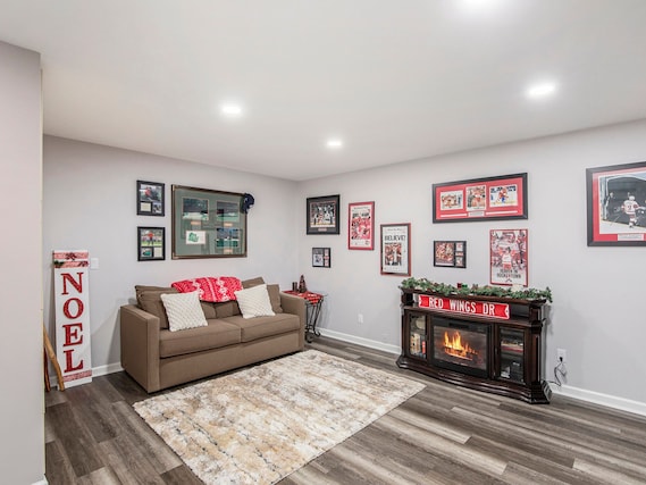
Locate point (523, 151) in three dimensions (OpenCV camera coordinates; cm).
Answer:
(210, -95, 361)

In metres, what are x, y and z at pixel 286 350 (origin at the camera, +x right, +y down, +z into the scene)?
(-0.46, 1.37, 4.35)

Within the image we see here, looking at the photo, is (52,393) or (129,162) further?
(129,162)

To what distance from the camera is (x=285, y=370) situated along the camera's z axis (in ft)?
12.7

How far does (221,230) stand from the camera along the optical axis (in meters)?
4.83

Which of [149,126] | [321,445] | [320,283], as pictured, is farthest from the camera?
[320,283]

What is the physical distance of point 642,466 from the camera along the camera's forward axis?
2295 mm

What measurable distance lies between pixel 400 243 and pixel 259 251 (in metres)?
2.16

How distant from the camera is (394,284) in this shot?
15.2 feet

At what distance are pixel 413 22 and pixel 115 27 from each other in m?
1.52

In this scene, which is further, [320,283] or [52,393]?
[320,283]

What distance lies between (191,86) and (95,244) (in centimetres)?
233

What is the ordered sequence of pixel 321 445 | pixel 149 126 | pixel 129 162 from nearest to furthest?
pixel 321 445
pixel 149 126
pixel 129 162

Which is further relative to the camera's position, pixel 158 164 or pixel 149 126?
pixel 158 164

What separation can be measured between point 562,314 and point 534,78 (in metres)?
2.30

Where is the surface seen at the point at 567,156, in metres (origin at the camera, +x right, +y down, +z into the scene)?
(2.37, -0.84, 3.35)

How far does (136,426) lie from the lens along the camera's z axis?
2658 mm

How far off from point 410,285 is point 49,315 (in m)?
3.85

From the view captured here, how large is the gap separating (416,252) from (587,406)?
7.30 feet

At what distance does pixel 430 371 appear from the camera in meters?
3.78

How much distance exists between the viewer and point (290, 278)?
19.0ft

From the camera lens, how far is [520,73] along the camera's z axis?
2.20 metres

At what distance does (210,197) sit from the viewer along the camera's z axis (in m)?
4.67
